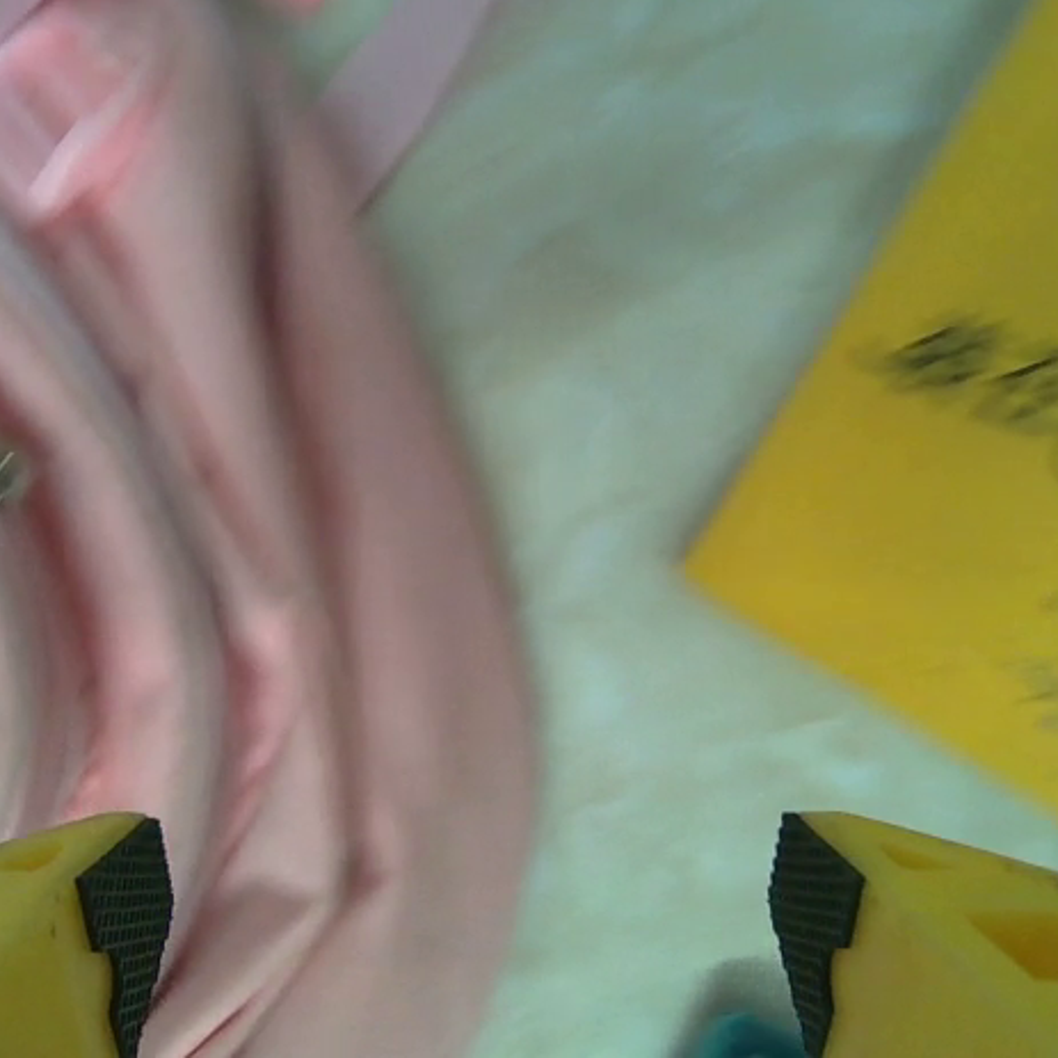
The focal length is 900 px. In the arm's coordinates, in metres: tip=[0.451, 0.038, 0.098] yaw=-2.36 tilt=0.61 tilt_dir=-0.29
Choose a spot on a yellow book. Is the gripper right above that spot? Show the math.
Yellow book: pixel (1015, 462)
Where the gripper would land: (613, 731)
Gap right in the picture ≈ 0.070 m
Gap up in the picture ≈ 0.048 m
Picture right, in the arm's axes = (cos(yaw), sin(yaw)) = (cos(-2.36), sin(-2.36)) = (-0.710, -0.704)
Picture up, in the arm's axes = (-sin(yaw), cos(yaw)) = (0.704, -0.710)
Move = gap right × picture right + gap up × picture up = 0.070 × (-0.710, -0.704) + 0.048 × (0.704, -0.710) = (-0.016, -0.083) m
New position = tip + move = (0.451, 0.038) + (-0.016, -0.083) = (0.435, -0.045) m
Length of the move = √((-0.016)² + (-0.083)²) = 0.085 m
Lined up (within 0.02 m)? 0.085 ≥ 0.02, so no
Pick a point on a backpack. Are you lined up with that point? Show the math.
Backpack: pixel (190, 533)
Where the gripper would land: (613, 731)
Gap right in the picture ≈ -0.074 m
Gap up in the picture ≈ 0.039 m
Picture right, in the arm's axes = (cos(yaw), sin(yaw)) = (cos(-2.36), sin(-2.36)) = (-0.710, -0.704)
Picture up, in the arm's axes = (-sin(yaw), cos(yaw)) = (0.704, -0.710)
Move = gap right × picture right + gap up × picture up = -0.074 × (-0.710, -0.704) + 0.039 × (0.704, -0.710) = (0.080, 0.024) m
New position = tip + move = (0.451, 0.038) + (0.080, 0.024) = (0.531, 0.062) m
Length of the move = √(0.080² + 0.024²) = 0.084 m
Lined up (within 0.02 m)? 0.084 ≥ 0.02, so no
